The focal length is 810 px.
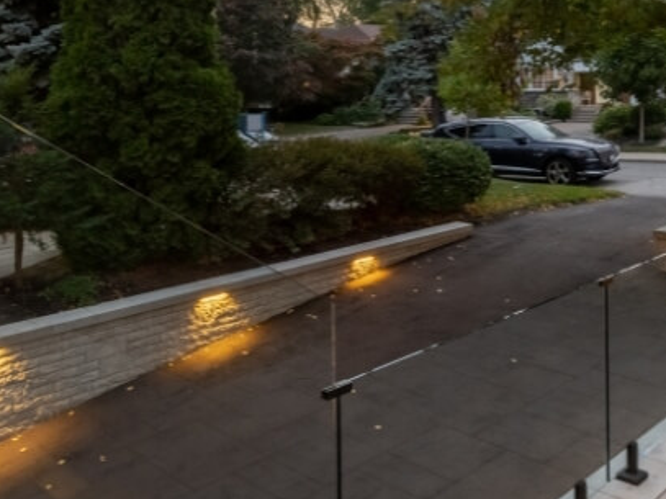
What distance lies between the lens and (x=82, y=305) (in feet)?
20.1

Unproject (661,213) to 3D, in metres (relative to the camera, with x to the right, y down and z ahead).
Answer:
(5.19, -0.57, 12.43)

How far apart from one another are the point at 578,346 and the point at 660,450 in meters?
0.80

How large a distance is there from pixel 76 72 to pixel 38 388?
11.9 ft

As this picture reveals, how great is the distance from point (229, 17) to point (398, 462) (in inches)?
831

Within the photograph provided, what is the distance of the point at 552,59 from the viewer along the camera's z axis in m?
9.67

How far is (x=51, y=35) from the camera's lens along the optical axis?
45.7 ft

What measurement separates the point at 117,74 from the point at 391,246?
3.59 metres

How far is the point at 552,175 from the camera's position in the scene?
50.9 ft

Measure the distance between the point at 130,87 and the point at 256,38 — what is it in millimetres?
15924

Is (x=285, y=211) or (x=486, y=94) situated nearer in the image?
(x=285, y=211)

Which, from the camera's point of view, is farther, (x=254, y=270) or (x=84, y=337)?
(x=254, y=270)

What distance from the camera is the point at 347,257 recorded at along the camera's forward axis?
29.0 feet

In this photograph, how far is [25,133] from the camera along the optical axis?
5.60 meters

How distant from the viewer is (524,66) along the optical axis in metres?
9.97

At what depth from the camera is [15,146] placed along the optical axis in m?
5.65

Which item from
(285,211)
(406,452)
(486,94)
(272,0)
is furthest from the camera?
(272,0)

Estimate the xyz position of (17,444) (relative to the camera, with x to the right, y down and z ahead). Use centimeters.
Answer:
(-194, 121, 511)

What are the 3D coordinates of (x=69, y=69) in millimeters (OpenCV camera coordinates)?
(-2515, -1728, 7972)

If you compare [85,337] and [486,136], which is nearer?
[85,337]

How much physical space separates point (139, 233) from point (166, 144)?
4.93 ft

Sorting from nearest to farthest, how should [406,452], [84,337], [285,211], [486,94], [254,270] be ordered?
[406,452] < [84,337] < [254,270] < [285,211] < [486,94]

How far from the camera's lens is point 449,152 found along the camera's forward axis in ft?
37.0
